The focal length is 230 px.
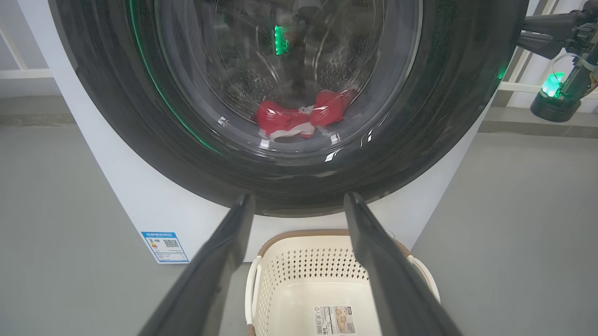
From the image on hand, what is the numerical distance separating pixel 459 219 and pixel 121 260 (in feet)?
2.983

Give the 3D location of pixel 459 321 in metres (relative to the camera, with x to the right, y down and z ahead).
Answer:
(0.318, 0.313, 0.437)

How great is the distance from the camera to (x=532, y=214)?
0.694 meters

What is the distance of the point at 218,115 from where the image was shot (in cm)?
33.3

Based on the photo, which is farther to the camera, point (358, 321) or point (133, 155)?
point (358, 321)

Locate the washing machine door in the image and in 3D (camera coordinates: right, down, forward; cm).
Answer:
(117, 121), at (-21.3, -5.0, 25.8)

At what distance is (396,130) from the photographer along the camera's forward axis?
0.300 m

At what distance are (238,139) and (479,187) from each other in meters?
0.870

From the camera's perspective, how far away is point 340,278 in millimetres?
491

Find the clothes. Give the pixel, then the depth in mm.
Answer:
[285,119], 380 mm

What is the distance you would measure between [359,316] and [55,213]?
853mm

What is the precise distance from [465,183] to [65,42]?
3.438ft

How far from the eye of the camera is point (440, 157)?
0.987 ft

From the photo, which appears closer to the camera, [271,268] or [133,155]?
[133,155]

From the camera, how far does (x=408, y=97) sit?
0.915 ft

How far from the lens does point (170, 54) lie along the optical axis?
0.272 m

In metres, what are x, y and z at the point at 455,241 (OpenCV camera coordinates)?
(0.418, 0.207, 0.602)

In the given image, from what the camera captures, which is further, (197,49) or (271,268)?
(271,268)

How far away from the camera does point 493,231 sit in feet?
2.077
